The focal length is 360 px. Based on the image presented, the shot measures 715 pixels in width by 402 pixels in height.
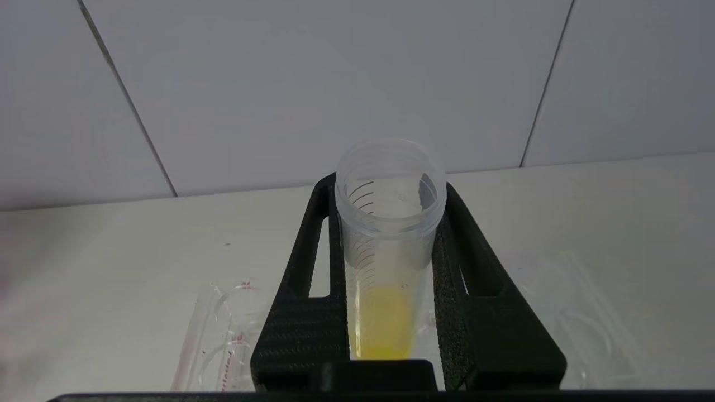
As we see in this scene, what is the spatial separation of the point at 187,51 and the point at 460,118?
26.5 cm

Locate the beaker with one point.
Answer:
(223, 335)

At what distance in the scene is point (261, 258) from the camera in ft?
1.112

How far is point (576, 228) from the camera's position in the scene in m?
0.350

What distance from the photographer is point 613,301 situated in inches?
11.44

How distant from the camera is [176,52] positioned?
12.14 inches

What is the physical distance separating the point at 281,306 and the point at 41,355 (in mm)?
318

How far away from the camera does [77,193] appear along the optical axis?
1.314ft

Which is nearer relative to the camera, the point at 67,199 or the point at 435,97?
the point at 435,97

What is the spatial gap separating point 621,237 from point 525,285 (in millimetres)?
120

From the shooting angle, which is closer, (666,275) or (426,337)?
(426,337)

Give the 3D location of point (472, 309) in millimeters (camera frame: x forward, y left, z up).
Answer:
(74, -24, -23)

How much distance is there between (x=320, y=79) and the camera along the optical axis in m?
0.334

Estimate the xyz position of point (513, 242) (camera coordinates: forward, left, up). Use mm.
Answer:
(340, -151, -42)

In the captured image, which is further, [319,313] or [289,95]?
[289,95]

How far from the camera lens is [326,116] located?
1.182 ft

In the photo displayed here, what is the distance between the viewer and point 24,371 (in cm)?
26.9

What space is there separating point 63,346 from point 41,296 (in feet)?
0.221

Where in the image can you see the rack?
[569, 317]
